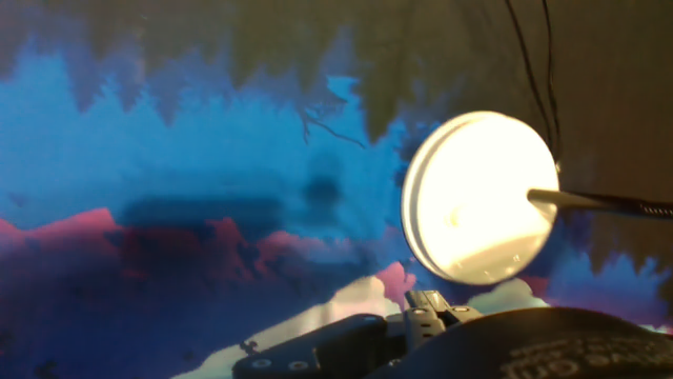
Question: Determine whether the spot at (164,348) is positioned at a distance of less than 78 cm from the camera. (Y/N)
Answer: Y.

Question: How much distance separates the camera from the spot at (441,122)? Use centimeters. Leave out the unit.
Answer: 38.1

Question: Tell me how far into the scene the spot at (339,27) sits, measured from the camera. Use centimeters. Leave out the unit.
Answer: 33.7

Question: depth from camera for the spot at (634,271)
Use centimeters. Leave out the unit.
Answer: 50.5

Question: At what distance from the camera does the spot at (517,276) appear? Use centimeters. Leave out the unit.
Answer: 44.1

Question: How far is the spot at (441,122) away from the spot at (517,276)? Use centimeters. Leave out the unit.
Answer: 16.8

